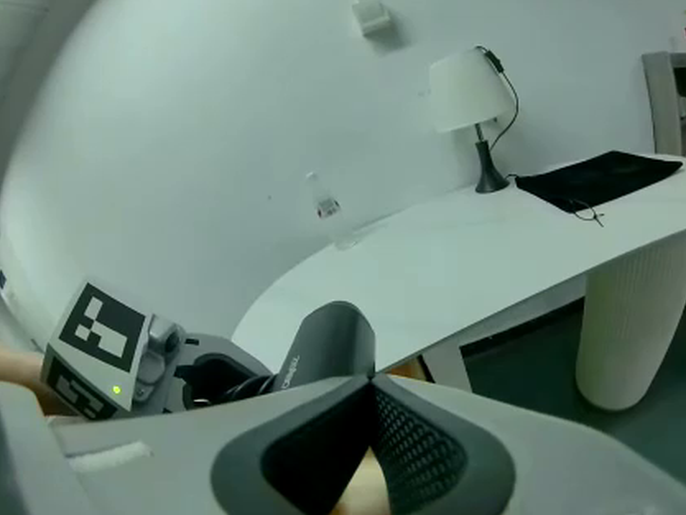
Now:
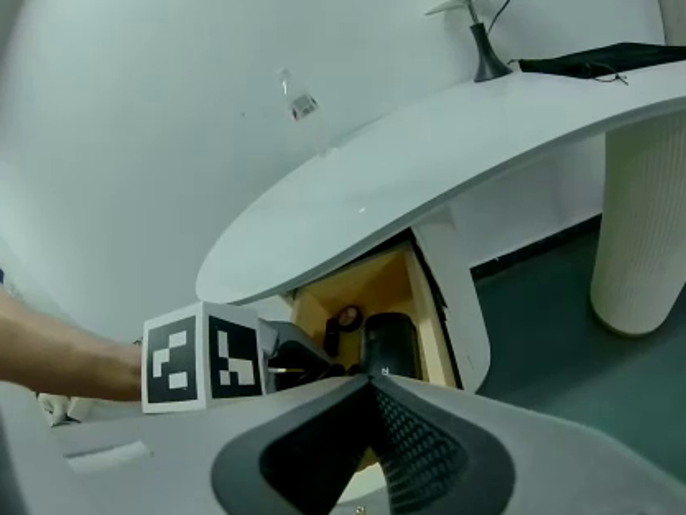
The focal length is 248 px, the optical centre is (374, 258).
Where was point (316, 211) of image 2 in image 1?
hidden
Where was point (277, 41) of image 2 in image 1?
[305, 138]
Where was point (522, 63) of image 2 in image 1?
[518, 179]
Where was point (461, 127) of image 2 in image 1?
[459, 259]
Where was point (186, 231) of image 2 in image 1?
[201, 289]
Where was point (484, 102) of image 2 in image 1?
[481, 228]
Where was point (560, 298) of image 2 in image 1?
[546, 375]
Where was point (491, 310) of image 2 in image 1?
[482, 384]
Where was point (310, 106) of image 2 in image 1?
[333, 208]
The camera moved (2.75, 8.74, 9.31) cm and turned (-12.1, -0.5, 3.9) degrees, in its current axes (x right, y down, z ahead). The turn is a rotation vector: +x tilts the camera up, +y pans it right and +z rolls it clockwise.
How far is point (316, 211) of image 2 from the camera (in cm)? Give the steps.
Same point in image 1: hidden, so can't triangulate
Depth ≈ 32.2 cm
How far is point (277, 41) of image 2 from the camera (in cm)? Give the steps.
Same point in image 1: (305, 138)
Lens distortion: too large to triangulate
Depth ≈ 50.4 cm
